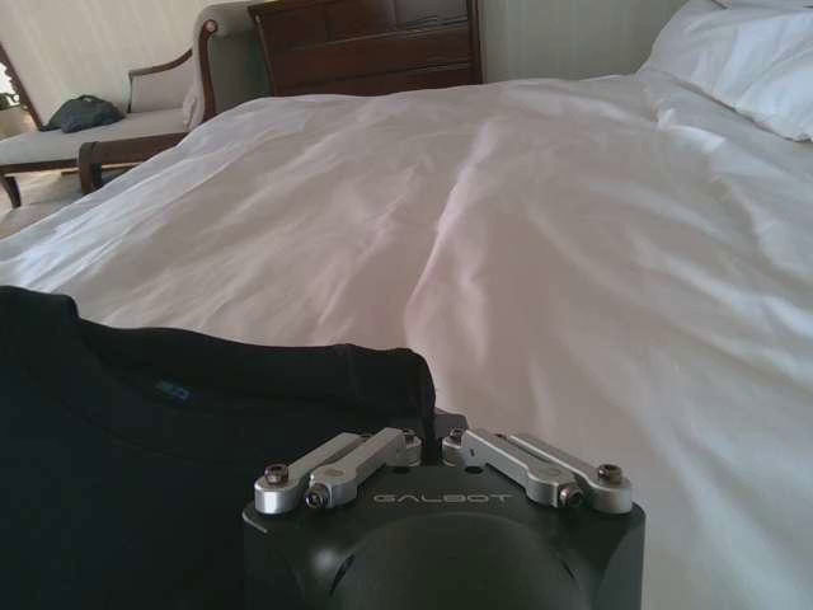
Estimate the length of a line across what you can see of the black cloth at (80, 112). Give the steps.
True span ≈ 39.8 cm
Opposite edges: (50, 119), (115, 105)
Apparent span = √((115 - 50)² + (119 - 105)²) = 66 px
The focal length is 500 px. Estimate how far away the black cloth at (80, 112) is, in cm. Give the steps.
Distance from the camera = focal length · true span / apparent span = 500 · 39.8 / 66 = 301.5 cm
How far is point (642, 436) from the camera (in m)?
0.268
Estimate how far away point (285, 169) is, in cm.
74.4
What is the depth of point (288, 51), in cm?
248.1
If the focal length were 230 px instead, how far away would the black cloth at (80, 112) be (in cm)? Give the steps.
Distance from the camera = focal length · true span / apparent span = 230 · 39.8 / 66 = 138.7 cm
